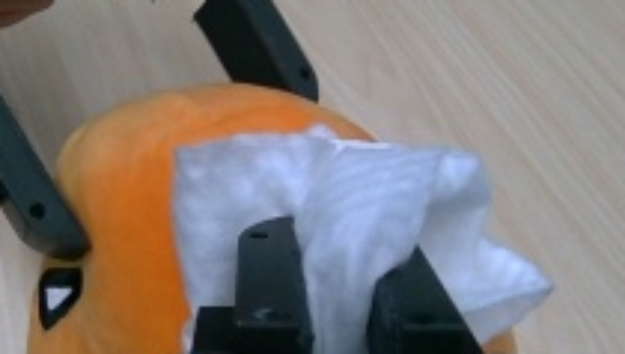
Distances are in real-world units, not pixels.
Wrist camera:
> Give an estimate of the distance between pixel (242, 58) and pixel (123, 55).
0.161 m
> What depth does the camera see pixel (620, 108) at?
0.350 m
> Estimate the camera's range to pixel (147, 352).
0.096 m
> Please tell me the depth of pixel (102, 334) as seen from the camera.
0.101 m
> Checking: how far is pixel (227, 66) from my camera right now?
0.174 m
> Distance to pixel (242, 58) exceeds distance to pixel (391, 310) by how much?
0.089 m
